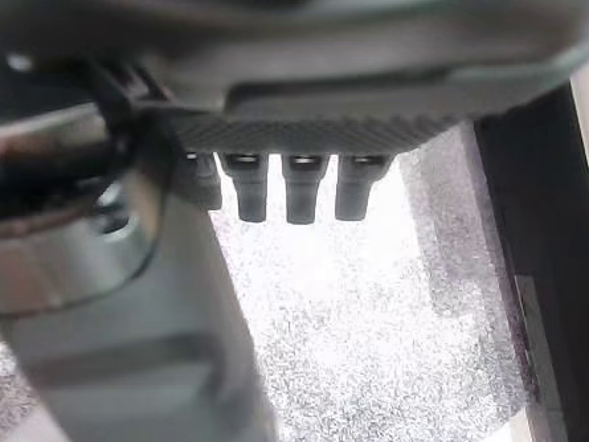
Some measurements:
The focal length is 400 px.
> Please determine how far apart the spot at [139, 355] and the spot at [376, 159] are.
1: 7.7 cm
2: 13.0 cm
3: 21.8 cm
1
> Which is nearer to us in this shot, the spot at [376, 159] or the spot at [342, 414]?
1: the spot at [376, 159]
2: the spot at [342, 414]
1
> Distance, the spot at [211, 156] to the spot at [342, 414]?
1: 54.3 cm
2: 34.3 cm
3: 21.7 cm
4: 85.9 cm
1
> I'd like the distance from the camera to the spot at [163, 311].
1: 9.8 cm
2: 6.1 cm
2
